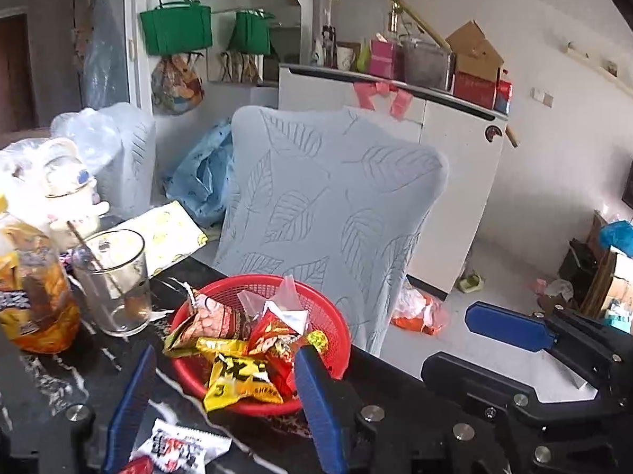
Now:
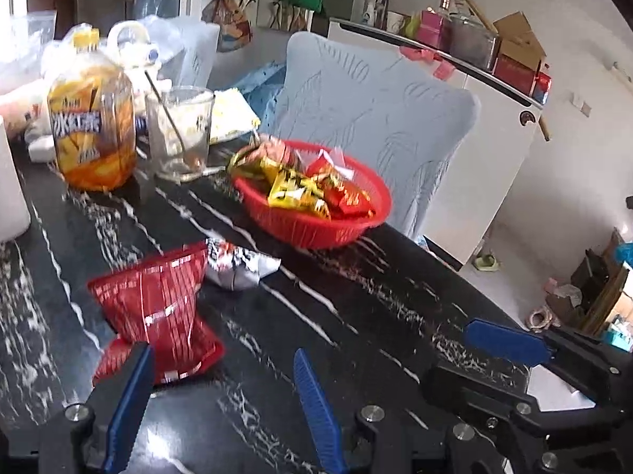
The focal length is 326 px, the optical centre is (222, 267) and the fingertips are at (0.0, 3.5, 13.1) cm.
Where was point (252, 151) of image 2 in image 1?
[188, 326]
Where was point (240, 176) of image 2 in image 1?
[178, 358]
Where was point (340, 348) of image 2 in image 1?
out of view
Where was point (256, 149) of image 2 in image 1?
[191, 323]
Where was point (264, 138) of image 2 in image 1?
[200, 302]
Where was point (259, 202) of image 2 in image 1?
[198, 392]
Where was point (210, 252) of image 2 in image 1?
[156, 448]
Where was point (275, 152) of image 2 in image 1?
[212, 324]
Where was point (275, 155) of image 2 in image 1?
[213, 328]
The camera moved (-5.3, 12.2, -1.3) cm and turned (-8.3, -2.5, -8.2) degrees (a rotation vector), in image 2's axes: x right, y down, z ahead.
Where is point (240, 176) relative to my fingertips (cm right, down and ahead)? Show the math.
In image 1: (178, 358)
Lens distortion: small
Without the rotation = (178, 358) rotated by (8.3, 2.5, 8.2) degrees = (185, 303)
Shift in y = 303 - 176 = 127 px
Pixels from centre = 303 - 267 = 36 px
Depth = (focal length * move down - pixels from centre * move ahead) / shift = (326 * 12.2 - 36 * (-1.3)) / 127 = (3977.2 - (-46.8)) / 127 = 4024 / 127 = 31.7 cm
Right of the camera ≈ 1.8 cm
Down from the camera ≈ -9.0 cm
From the fingertips = (right, down, depth) - fingertips = (1.8, -9.0, 31.7) - (0.0, 3.5, 13.1) = (1.8, -12.5, 18.6) cm
Is that point where the fingertips would close? no
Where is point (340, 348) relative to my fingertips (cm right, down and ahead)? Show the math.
In image 1: out of view, so can't triangulate
Depth ≈ 24.8 cm
Right of the camera ≈ 9.7 cm
Down from the camera ≈ 6.6 cm
From the fingertips = (right, down, depth) - fingertips = (9.7, 6.6, 24.8) - (0.0, 3.5, 13.1) = (9.7, 3.1, 11.7) cm
Is that point where the fingertips would close? no
